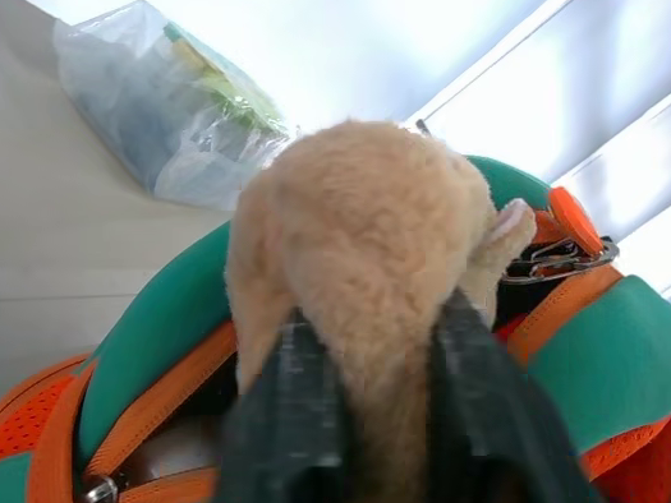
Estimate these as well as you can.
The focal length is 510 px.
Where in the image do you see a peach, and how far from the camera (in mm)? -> There isn't a peach in this view.
